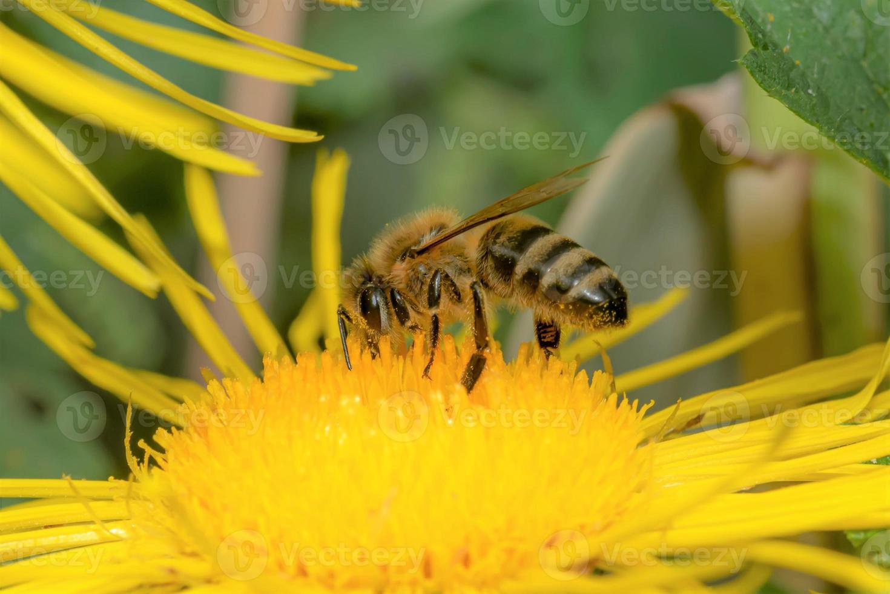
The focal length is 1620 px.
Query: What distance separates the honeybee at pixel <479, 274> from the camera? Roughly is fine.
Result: The honeybee at pixel <479, 274> sits about 3 inches away.
